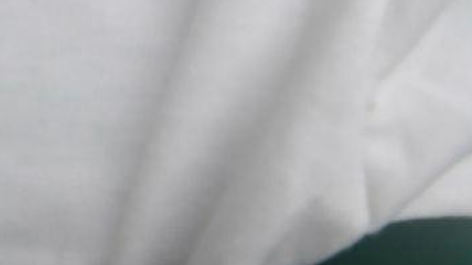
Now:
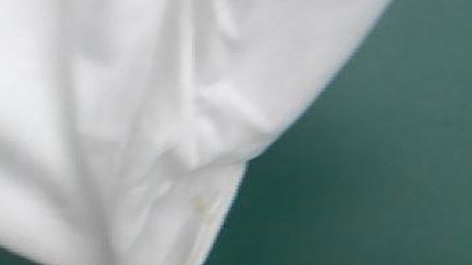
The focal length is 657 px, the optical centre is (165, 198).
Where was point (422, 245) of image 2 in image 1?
out of view
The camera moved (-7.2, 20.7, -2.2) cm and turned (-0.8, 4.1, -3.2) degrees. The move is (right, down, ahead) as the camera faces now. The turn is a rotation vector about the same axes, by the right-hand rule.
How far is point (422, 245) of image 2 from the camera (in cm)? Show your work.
Same point in image 1: out of view, so can't triangulate
Depth ~ 19.4 cm
